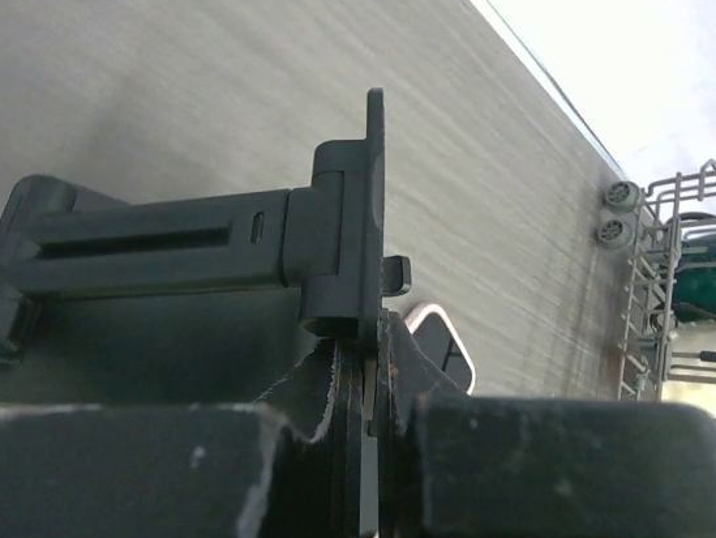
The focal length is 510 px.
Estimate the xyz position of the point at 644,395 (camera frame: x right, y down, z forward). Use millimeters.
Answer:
(280, 123, 488)

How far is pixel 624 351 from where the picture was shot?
459 mm

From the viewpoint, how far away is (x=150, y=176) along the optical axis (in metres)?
0.235

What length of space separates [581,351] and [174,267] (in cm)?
45.0

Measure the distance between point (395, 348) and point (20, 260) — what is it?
9.9 cm

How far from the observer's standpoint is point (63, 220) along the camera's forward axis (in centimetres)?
13.3

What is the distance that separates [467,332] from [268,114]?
0.208 metres

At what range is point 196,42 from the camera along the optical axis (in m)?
0.253

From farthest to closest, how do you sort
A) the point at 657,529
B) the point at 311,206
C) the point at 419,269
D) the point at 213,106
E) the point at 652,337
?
1. the point at 652,337
2. the point at 419,269
3. the point at 213,106
4. the point at 311,206
5. the point at 657,529

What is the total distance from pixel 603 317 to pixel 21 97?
0.510m

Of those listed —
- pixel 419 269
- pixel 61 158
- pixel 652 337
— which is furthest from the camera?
pixel 652 337

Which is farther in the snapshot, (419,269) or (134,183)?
(419,269)

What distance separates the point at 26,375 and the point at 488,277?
318 mm

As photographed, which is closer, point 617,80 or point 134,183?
point 134,183

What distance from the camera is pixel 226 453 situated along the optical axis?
3.3 cm

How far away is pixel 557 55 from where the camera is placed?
49.6cm

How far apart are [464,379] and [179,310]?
23.5 centimetres

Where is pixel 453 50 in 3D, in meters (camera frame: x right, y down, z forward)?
(0.073, -0.168, 0.385)

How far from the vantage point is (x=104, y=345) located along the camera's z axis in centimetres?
15.4

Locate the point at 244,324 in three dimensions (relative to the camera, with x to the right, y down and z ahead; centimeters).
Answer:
(-3.9, 1.9, 17.8)

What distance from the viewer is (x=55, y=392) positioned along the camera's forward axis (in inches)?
5.64

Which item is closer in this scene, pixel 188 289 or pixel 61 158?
pixel 188 289

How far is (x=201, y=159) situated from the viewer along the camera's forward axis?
0.824ft
